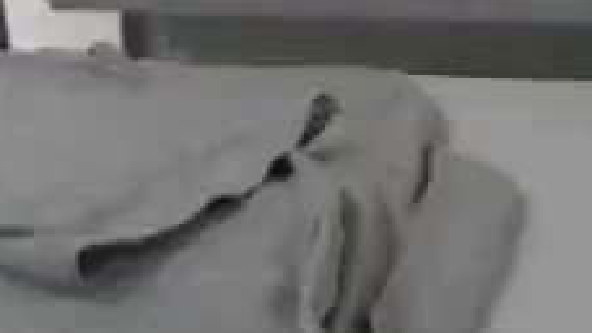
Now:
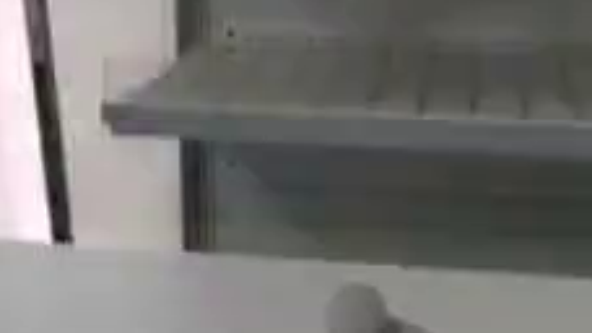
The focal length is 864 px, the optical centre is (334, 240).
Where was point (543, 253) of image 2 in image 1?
hidden
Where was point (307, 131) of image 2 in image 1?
[234, 1]
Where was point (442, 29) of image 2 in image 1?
out of view
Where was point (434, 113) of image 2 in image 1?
out of view
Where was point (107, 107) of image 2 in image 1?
out of view
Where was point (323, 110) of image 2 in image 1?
out of view
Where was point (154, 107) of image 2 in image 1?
out of view
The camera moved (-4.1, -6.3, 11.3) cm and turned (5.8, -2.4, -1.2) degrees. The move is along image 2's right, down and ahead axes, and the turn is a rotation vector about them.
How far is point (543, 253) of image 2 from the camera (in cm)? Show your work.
In image 1: hidden, so can't triangulate
Depth ≈ 132.9 cm
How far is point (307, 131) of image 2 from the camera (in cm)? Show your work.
In image 1: (234, 1)
Lens distortion: small
Corrected for the turn = (234, 1) rotated by (-5.8, 2.4, 1.2) degrees = (276, 92)
Shift in y = 92 - 131 = -39 px
Pixels from centre = 92 - 240 = -148 px
Depth = (focal length * move down - pixels from centre * move ahead) / shift = (864 * (-6.3) - (-148) * 11.3) / (-39) = (-5443.2 - (-1672.4)) / (-39) = -3770.8 / (-39) = 96.7 cm
